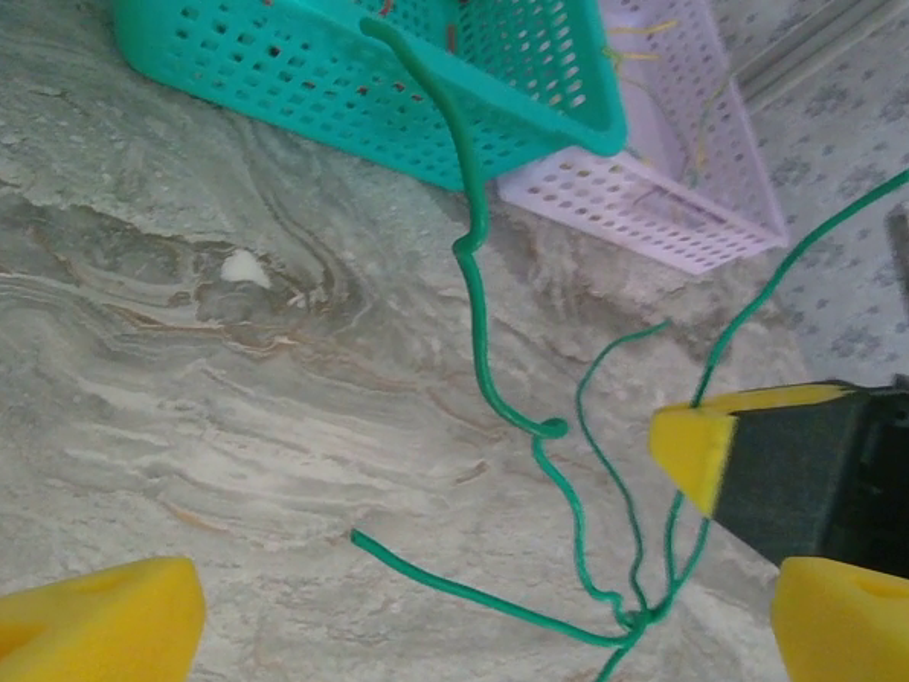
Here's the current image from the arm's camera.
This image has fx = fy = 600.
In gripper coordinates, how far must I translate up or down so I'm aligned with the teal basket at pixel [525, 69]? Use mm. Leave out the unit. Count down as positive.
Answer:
-79
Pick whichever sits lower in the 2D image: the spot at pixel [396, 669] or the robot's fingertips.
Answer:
the spot at pixel [396, 669]
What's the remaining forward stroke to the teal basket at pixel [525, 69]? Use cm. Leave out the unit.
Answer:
34.6
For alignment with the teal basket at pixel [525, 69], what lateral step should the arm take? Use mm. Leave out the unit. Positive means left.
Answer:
-25
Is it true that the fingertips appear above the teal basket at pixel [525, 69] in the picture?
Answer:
no
